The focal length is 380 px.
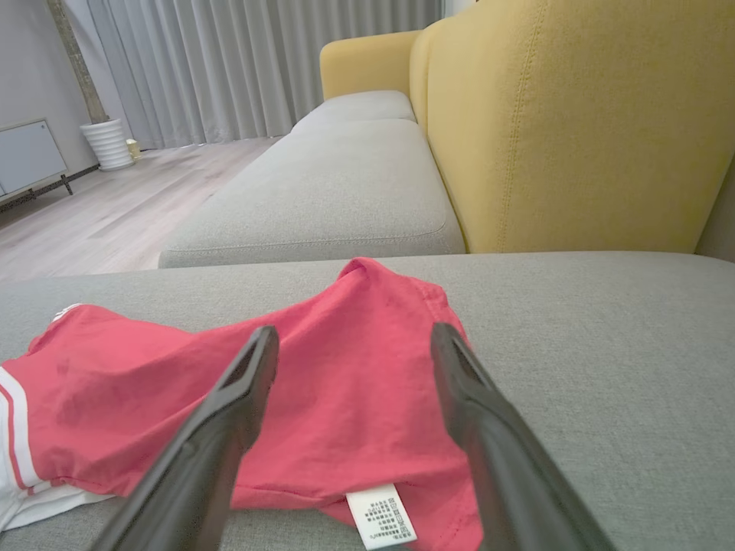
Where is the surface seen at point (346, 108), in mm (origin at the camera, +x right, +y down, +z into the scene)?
(-112, -864, 2017)

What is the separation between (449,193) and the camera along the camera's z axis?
865 mm

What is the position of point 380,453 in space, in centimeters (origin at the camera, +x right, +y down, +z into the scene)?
(0.7, 10.1, 20.6)

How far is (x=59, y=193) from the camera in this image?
2640mm

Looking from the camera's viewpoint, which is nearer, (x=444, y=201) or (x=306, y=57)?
(x=444, y=201)

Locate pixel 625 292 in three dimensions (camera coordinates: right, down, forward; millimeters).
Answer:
(247, 17, 368)

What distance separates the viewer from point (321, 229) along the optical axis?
2.138 ft

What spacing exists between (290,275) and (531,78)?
377 millimetres

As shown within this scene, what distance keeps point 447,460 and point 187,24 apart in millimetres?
4263

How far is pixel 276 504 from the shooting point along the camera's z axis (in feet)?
0.625

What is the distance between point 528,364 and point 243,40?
3986 millimetres

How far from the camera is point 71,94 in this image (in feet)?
9.856

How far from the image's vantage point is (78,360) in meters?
0.247

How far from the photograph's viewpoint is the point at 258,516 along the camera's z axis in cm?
20.0

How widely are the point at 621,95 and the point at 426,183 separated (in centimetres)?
39.3

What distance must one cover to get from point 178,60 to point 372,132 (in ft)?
10.690

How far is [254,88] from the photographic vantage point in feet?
11.804

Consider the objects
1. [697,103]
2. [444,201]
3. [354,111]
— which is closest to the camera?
[697,103]

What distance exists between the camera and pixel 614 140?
48.6 centimetres

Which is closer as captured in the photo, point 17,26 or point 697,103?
point 697,103

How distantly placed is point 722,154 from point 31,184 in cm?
311.3

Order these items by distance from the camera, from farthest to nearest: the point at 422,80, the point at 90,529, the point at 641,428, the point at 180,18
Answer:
the point at 180,18
the point at 422,80
the point at 641,428
the point at 90,529

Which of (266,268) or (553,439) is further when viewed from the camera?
(266,268)
